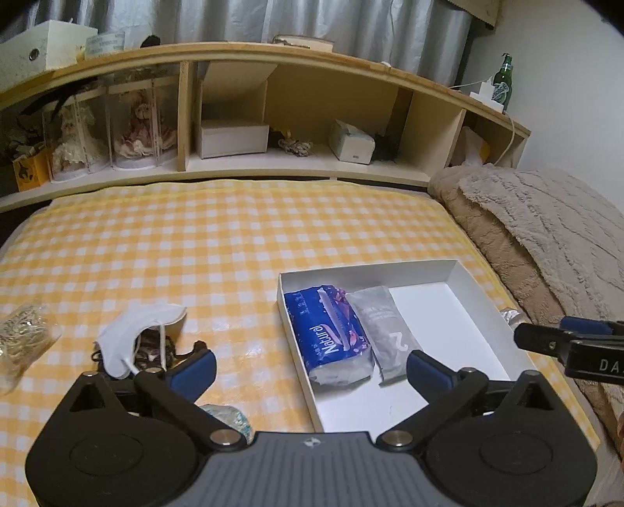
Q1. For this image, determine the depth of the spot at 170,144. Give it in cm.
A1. I'd say 58.3 cm.

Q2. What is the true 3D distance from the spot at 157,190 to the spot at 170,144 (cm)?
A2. roughly 15.5 cm

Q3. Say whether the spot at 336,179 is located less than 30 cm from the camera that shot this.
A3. nope

